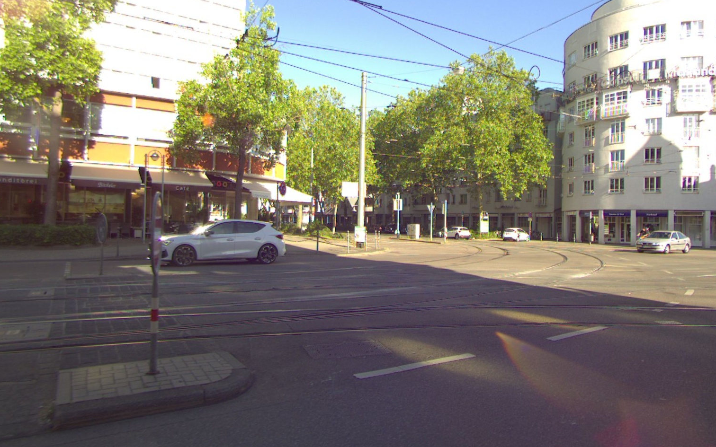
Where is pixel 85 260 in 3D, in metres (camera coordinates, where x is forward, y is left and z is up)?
(14.65, 8.66, -1.13)

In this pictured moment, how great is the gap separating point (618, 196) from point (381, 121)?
34.4 metres

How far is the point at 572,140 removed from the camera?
2080 inches

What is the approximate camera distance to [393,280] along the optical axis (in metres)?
11.1

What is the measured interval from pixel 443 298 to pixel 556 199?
197ft

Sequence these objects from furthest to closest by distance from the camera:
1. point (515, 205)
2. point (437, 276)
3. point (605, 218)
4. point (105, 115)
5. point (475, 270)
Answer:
point (515, 205), point (605, 218), point (105, 115), point (475, 270), point (437, 276)

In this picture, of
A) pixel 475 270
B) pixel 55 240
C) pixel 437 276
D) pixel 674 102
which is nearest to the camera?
pixel 437 276

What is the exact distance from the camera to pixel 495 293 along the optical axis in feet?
31.1

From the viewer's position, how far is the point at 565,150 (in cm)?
5447

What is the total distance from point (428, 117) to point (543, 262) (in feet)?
143

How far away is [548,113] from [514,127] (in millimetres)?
10680

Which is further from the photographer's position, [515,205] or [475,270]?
[515,205]

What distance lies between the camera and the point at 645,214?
161ft

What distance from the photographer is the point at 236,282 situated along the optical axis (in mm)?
9707

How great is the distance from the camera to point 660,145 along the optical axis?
45.9 m

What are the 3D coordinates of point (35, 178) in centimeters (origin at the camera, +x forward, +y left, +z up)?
(2157, 1522, 204)

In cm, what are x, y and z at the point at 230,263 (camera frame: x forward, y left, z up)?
(1397, 384, -116)

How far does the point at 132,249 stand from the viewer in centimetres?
1828

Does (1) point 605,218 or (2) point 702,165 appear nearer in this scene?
(2) point 702,165

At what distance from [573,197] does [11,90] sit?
51052 mm

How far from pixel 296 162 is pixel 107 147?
25.5 meters

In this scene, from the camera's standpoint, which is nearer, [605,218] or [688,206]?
[688,206]

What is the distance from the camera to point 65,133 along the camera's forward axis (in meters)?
24.0
